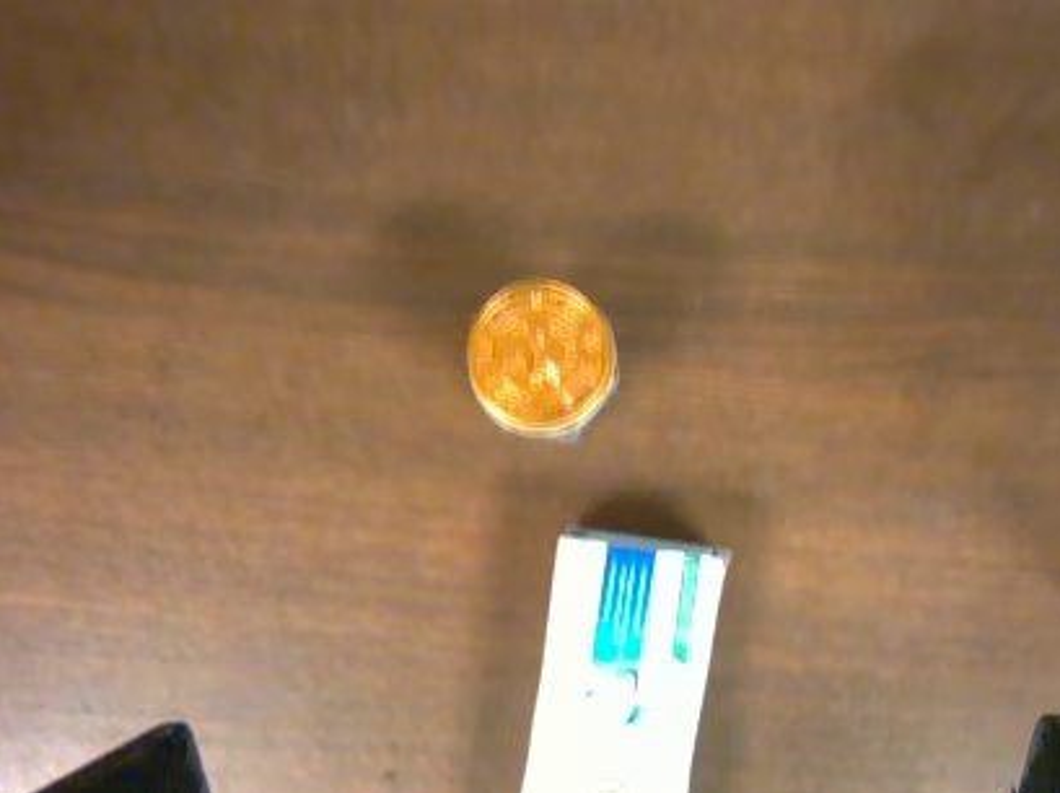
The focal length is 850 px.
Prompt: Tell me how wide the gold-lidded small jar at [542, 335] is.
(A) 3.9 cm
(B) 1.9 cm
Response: A

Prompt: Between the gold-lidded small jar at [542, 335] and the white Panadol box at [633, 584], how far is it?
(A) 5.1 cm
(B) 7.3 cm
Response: B

